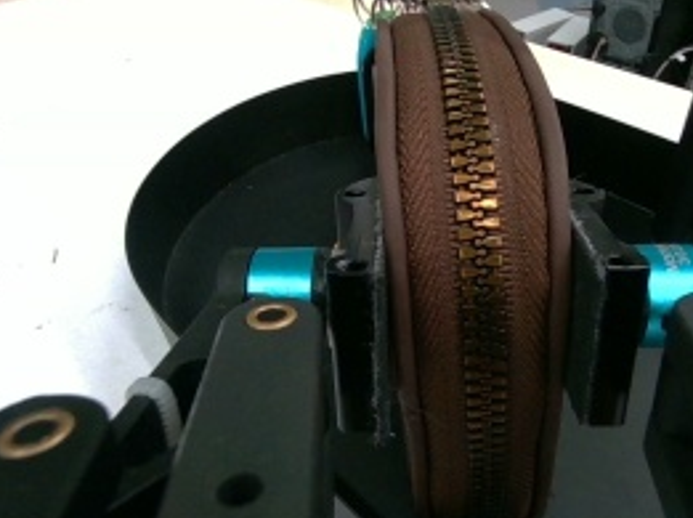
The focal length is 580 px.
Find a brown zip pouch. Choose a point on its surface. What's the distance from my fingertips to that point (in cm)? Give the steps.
Where the fingertips would meet: pixel (464, 293), depth ≈ 11.2 cm
Brown zip pouch: pixel (471, 163), depth ≈ 7.7 cm
Forward = object depth − fingertip depth = 7.7 − 11.2 = -3.5 cm
Right of the fingertips ≈ -0.2 cm
Down from the fingertips ≈ -1.9 cm
Distance = √(forward² + right² + down²) = √((-3.5)² + (-0.2)² + (-1.9)²) = 4.0 cm
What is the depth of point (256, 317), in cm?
7.1
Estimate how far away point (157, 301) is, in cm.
16.8
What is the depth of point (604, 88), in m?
0.321
